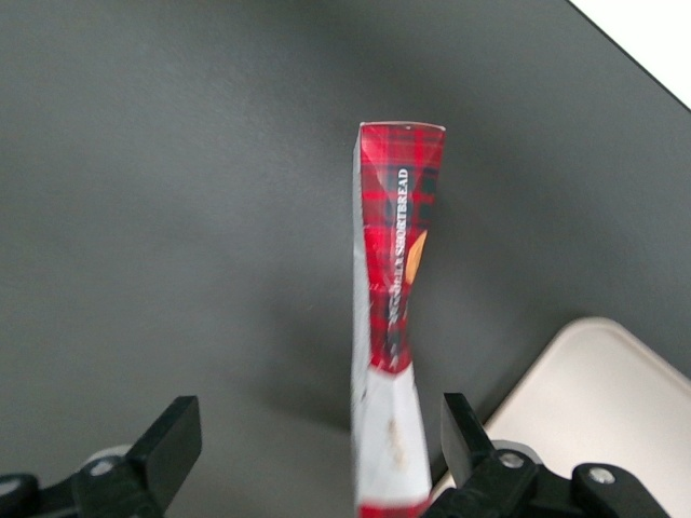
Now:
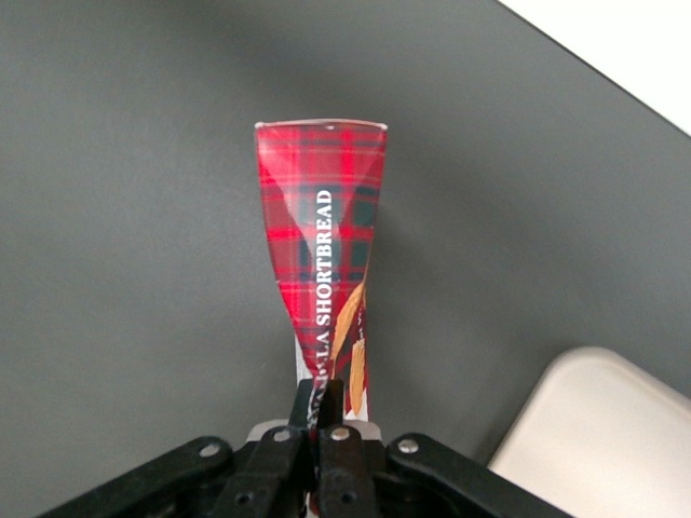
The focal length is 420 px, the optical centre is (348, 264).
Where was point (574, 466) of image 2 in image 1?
[571, 415]
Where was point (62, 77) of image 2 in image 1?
[153, 30]
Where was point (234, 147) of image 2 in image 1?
[304, 109]
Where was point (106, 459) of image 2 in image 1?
[174, 373]
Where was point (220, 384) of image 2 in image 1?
[276, 319]
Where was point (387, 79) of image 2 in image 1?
[447, 58]
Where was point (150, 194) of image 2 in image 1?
[226, 146]
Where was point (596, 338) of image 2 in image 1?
[604, 308]
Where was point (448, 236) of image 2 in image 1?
[486, 208]
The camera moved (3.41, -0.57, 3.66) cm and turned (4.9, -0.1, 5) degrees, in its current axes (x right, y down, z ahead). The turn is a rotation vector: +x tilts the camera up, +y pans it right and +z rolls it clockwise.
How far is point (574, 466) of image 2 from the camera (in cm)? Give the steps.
Match in image 1: (571, 415)
Lens distortion: small
With the camera's turn undone = (571, 415) rotated by (-4.9, 0.1, -5) degrees = (594, 436)
Shift in y = 436 − 466 = -30 px
Pixels from centre = 436 − 264 = 172 px
Depth = (focal length × move down − pixels from centre × move ahead) / shift = (420 × (-0.57) − 172 × 3.66) / (-30) = (-239.4 − 629.52) / (-30) = -868.92 / (-30) = 29.0 cm
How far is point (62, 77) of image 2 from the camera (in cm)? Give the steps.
Match in image 1: (153, 30)
Lens distortion: small
With the camera's turn undone = (153, 30) rotated by (-4.9, 0.1, -5) degrees = (144, 92)
Shift in x = 144 − 62 = 82 px
Pixels from centre = 144 − 348 = -204 px
Depth = (focal length × move right − pixels from centre × move ahead) / shift = (420 × 3.41 − (-204) × 3.66) / 82 = (1432.2 − (-746.64)) / 82 = 2178.84 / 82 = 26.6 cm
